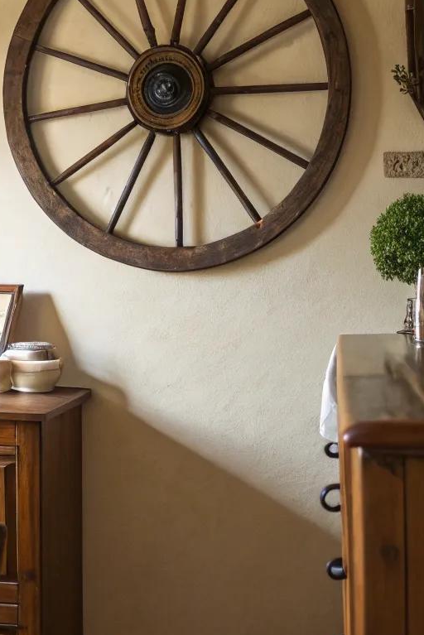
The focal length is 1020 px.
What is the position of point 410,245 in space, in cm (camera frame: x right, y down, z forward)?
(55, -20, 286)

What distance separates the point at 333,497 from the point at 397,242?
91 centimetres

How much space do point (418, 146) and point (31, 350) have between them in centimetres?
136

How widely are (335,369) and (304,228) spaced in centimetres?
72

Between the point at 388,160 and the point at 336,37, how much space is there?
16.1 inches

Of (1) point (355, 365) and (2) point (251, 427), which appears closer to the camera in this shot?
(1) point (355, 365)

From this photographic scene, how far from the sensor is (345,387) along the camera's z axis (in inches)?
69.5

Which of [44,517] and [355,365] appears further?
[44,517]

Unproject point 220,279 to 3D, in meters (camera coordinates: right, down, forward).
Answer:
(0.03, -0.12, 3.25)

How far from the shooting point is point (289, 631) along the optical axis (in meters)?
3.28

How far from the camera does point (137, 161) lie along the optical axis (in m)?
3.25

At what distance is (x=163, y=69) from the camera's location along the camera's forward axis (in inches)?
126

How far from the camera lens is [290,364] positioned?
10.6ft

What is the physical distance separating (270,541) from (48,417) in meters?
0.83

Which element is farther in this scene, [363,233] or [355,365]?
[363,233]

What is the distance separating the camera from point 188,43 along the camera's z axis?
3.23 meters

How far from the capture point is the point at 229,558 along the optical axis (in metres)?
3.31

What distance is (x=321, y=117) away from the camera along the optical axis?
10.4 feet

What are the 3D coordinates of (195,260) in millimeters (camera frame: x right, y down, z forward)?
(-54, -182, 3225)

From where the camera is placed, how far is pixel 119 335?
131 inches

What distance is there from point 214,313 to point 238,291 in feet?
0.34
